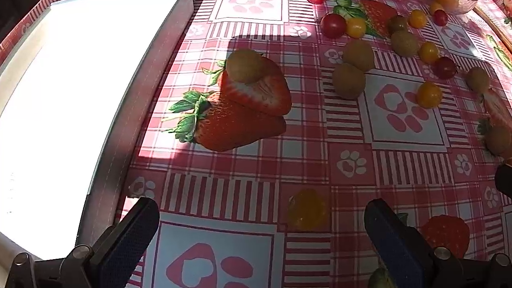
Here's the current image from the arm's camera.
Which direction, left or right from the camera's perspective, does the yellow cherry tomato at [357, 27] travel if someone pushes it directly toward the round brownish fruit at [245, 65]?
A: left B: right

A

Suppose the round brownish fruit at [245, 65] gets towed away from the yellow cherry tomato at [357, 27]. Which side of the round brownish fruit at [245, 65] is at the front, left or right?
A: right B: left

B

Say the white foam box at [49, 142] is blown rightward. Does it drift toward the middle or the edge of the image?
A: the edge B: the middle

B

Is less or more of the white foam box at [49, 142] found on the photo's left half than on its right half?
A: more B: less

A

